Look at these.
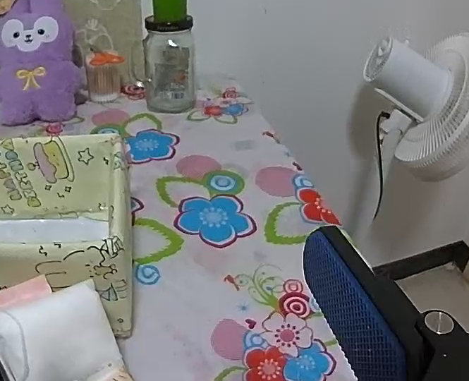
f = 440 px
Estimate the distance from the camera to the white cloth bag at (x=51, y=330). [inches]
8.9in
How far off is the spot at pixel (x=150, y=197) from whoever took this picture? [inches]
18.1in
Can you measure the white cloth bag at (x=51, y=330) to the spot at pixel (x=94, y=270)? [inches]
1.9in
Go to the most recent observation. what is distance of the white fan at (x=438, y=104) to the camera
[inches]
28.4in
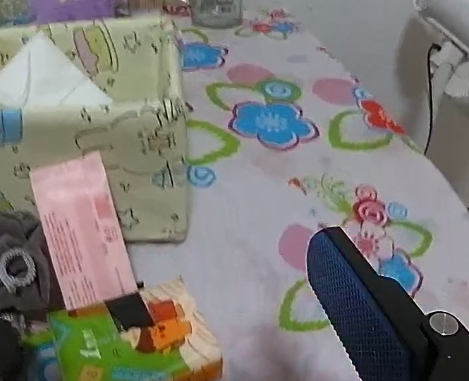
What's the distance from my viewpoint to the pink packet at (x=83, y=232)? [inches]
8.3in
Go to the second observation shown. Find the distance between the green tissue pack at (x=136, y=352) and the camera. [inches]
7.3in
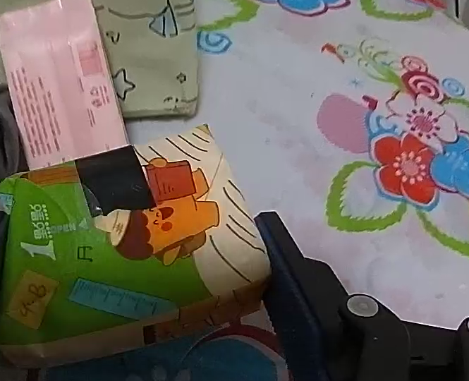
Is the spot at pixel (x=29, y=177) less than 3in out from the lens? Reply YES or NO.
NO
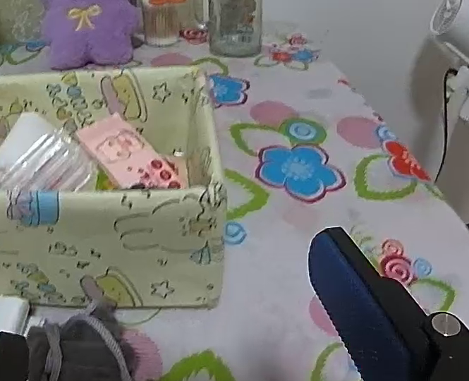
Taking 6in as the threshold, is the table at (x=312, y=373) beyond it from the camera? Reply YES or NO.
YES
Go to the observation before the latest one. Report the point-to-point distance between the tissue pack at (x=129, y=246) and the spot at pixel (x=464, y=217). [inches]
5.6in
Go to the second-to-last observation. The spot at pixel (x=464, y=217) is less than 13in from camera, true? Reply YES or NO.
YES
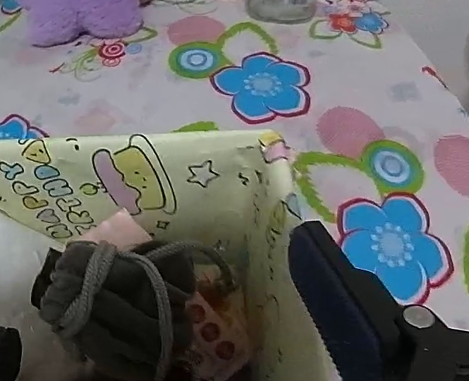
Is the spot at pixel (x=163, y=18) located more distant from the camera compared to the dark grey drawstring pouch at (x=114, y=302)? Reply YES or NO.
YES
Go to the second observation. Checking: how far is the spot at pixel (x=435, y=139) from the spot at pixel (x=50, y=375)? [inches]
41.4in
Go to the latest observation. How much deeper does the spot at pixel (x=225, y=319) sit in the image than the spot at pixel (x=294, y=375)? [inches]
2.3in
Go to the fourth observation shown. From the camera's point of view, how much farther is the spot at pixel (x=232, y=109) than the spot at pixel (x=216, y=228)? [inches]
9.6in
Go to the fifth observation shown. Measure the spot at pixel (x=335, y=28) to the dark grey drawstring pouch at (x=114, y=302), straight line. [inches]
14.4in
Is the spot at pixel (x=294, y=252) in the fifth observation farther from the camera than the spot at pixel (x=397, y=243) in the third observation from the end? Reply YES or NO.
NO
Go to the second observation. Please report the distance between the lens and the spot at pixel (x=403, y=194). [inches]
12.4in
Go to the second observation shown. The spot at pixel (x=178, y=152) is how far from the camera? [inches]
8.9in
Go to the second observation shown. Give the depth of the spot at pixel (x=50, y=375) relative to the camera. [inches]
7.5in
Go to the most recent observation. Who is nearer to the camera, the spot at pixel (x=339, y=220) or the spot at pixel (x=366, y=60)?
the spot at pixel (x=339, y=220)
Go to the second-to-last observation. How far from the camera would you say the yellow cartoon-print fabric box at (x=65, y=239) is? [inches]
8.5in
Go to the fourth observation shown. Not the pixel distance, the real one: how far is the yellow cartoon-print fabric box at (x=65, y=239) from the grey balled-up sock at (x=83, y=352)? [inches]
2.4in
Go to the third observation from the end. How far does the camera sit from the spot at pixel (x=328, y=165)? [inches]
7.4in
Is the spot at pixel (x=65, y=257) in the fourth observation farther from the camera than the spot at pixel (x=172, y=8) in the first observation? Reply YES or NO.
NO
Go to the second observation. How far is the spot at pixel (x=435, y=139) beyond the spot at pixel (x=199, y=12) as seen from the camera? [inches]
18.2in
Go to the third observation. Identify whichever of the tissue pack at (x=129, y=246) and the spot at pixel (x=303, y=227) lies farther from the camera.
the spot at pixel (x=303, y=227)
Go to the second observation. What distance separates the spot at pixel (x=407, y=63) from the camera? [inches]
33.7in
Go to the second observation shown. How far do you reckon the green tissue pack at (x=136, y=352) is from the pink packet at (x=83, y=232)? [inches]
2.6in
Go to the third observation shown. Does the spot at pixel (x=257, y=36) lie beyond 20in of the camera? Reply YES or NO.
NO
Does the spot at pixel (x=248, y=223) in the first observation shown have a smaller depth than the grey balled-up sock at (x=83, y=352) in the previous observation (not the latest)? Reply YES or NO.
NO
